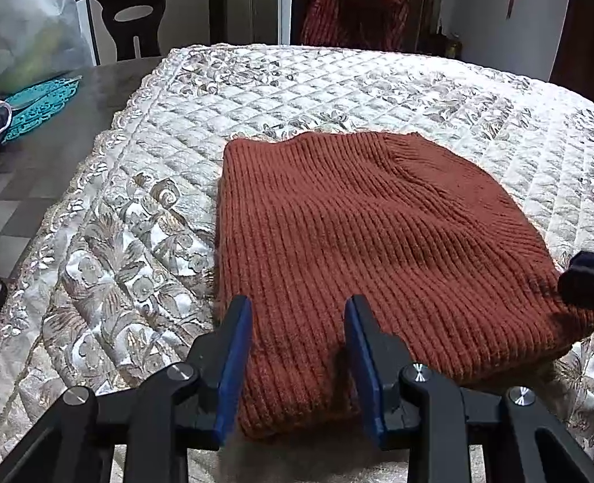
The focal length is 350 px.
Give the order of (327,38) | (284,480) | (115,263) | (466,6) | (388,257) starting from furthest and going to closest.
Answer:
(466,6)
(327,38)
(115,263)
(388,257)
(284,480)

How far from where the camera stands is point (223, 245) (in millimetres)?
178

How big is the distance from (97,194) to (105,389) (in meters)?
0.165

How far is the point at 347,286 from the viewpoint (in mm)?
155

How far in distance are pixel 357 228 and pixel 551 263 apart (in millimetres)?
114

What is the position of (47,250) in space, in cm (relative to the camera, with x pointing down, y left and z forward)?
(1.0, 17.6, 20.7)

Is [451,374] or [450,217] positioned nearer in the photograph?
[451,374]

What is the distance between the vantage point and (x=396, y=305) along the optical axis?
14.6cm

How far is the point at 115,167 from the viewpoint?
0.911 ft

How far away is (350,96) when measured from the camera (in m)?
0.383

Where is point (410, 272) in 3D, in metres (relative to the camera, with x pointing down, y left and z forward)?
(0.015, -0.054, 0.162)

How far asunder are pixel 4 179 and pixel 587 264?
48.5cm

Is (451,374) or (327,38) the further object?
(327,38)

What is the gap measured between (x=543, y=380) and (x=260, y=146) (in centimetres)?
24.4

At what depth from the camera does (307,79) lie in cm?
41.7

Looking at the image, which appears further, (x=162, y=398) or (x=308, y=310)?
(x=308, y=310)

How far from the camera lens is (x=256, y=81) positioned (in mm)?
407

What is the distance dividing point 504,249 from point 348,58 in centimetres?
43.3

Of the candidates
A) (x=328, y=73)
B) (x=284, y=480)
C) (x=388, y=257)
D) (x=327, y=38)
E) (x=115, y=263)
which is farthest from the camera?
(x=327, y=38)

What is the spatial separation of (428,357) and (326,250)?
70 millimetres

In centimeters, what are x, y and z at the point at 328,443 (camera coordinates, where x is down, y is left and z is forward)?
(9.1, -1.4, 14.1)

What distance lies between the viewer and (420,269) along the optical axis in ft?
0.539

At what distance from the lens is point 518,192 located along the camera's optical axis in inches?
10.66
